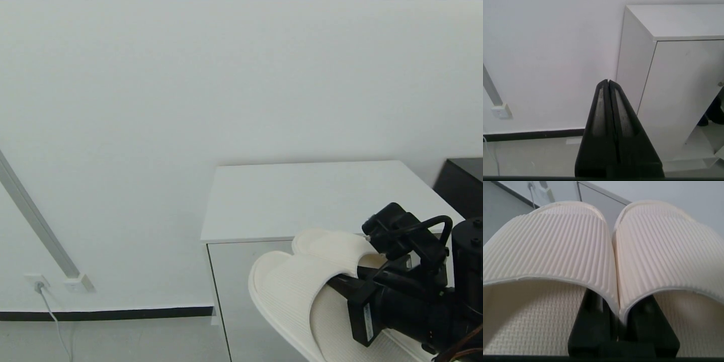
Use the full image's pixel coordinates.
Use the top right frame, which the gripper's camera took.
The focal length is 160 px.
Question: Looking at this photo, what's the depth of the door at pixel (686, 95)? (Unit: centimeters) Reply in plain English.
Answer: The door at pixel (686, 95) appears at a camera distance of 49.9 centimeters.

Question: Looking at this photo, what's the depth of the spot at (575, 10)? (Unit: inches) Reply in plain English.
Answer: Looking through the camera, the spot at (575, 10) is about 21.9 inches away.

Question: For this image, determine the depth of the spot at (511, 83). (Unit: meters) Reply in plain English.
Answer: In camera coordinates, the spot at (511, 83) has a depth of 0.706 meters.

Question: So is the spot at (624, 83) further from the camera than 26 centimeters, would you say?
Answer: yes

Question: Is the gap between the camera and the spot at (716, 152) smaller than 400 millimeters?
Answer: no

